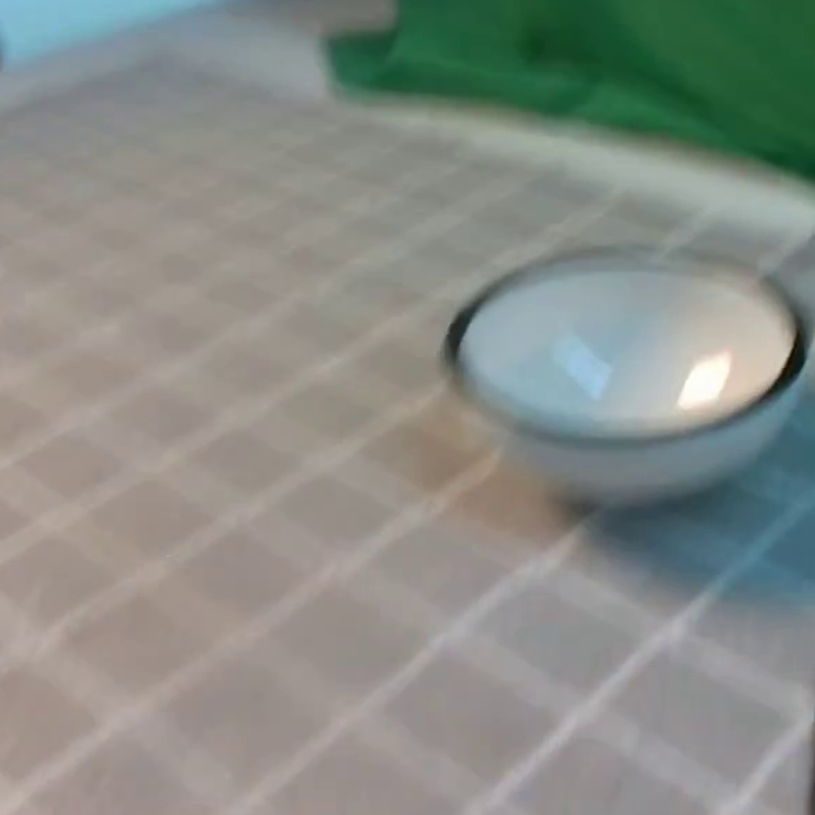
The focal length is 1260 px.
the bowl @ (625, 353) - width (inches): 4
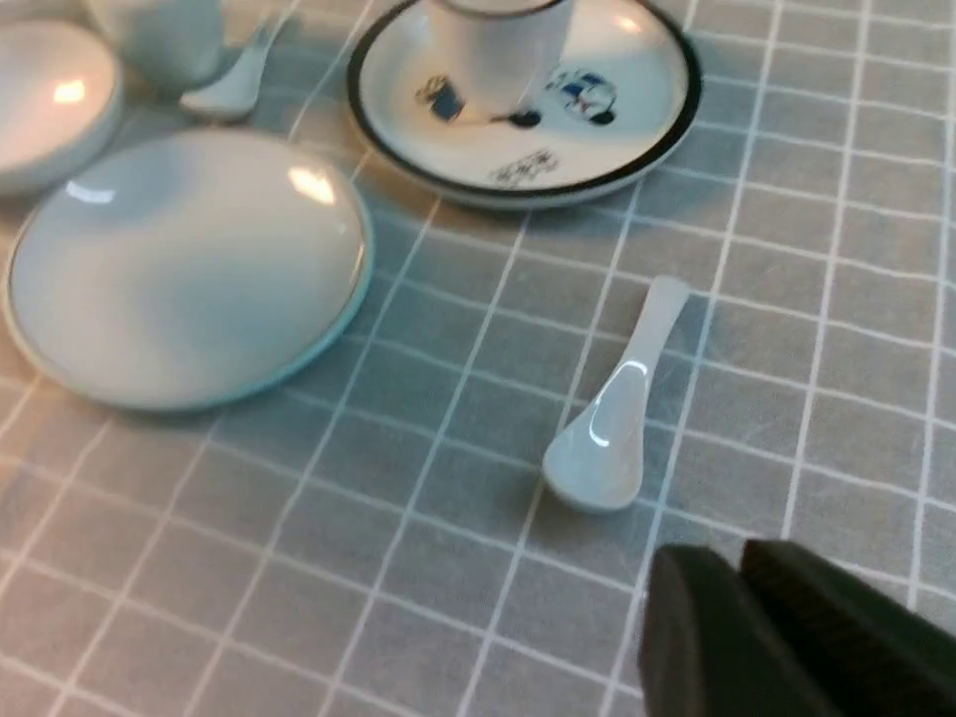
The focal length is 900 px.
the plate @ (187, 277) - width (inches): 7
